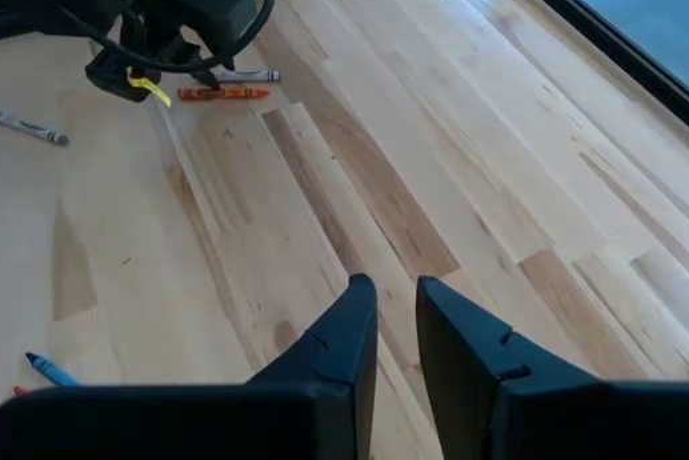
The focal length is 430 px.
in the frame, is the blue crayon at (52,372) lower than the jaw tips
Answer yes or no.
Yes.
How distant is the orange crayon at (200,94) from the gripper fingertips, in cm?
40.0
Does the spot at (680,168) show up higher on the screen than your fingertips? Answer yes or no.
Yes.
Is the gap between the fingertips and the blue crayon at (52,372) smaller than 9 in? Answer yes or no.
No.
